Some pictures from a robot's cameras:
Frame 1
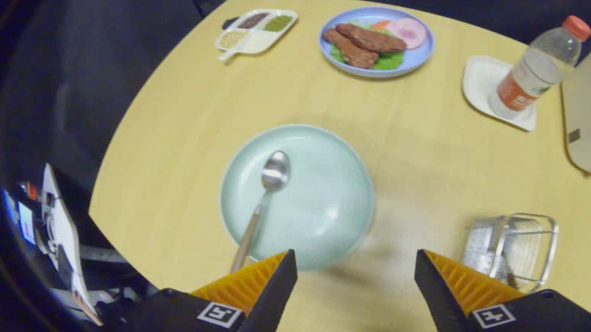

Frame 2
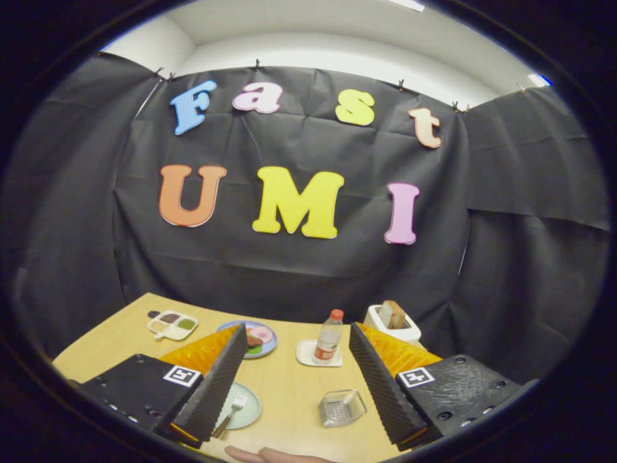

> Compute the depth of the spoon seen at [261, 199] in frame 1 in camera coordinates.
Around 322 mm.
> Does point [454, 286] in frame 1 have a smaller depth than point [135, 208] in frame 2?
Yep.
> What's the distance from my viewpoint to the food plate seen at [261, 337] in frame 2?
Around 582 mm.
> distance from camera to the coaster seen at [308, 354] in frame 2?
Around 530 mm.
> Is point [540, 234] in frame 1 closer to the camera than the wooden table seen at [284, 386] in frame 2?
Yep.
